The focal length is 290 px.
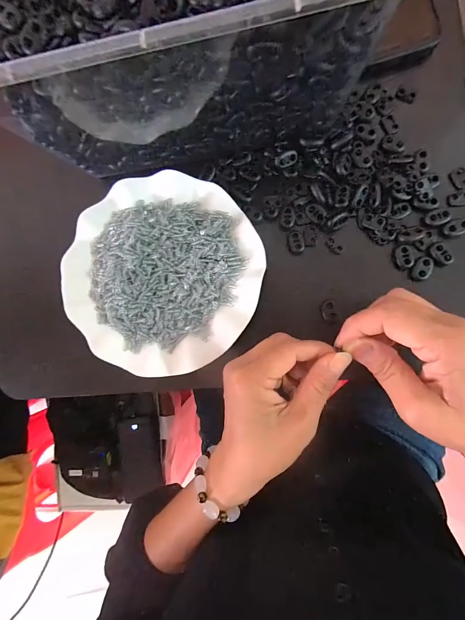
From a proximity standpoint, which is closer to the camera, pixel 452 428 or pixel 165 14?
pixel 165 14

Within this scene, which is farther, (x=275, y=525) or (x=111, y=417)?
(x=111, y=417)

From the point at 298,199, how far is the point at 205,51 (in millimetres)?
135

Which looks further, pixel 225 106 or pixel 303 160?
pixel 303 160

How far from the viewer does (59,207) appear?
1.582 ft

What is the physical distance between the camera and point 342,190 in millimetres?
261

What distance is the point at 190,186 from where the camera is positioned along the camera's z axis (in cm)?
27.3

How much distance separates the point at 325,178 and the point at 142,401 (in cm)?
51.9

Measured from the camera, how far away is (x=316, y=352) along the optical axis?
212mm

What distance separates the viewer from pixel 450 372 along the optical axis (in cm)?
16.9

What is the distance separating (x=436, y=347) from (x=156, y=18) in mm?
241

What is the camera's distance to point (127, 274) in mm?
259

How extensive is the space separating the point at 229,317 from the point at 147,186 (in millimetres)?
147

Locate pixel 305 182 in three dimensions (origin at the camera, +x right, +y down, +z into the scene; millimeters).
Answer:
(68, -119, 271)

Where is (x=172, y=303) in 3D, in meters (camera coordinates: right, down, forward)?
(-0.055, -0.006, 0.268)

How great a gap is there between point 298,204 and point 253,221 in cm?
4.4

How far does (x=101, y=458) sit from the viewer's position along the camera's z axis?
1.836 ft

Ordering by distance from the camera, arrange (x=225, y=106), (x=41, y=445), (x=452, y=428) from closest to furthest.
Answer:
(x=452, y=428)
(x=225, y=106)
(x=41, y=445)

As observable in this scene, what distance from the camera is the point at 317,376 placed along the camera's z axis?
204 millimetres

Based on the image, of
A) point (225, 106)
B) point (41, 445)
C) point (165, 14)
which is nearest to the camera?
point (165, 14)

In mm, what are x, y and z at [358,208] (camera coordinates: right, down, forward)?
(114, -92, 263)

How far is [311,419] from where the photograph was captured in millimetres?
202

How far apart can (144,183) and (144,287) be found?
3.90 inches
